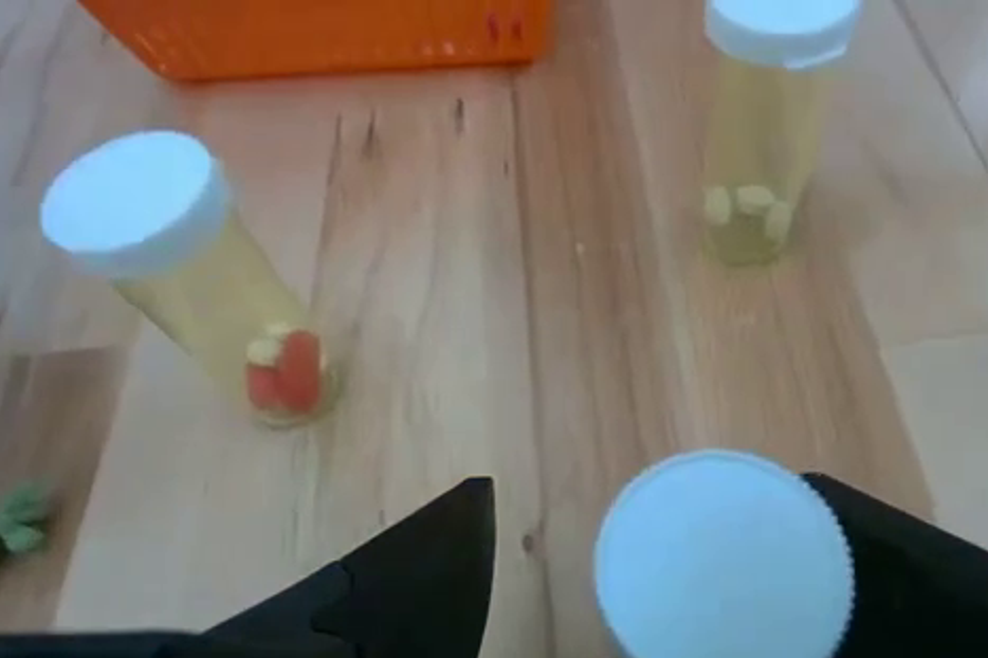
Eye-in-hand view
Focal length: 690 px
For reaching the white cap @ (134, 210), does the orange basket @ (195, 39) go up or down in the picture? down
compared to the orange basket @ (195, 39), is the white cap @ (134, 210) farther from or closer to the camera? closer
Which horizontal side of the white cap @ (134, 210) does the robot's hand occupy in the photo? right
Is the orange basket @ (195, 39) located left or right of the gripper in the camera view? left
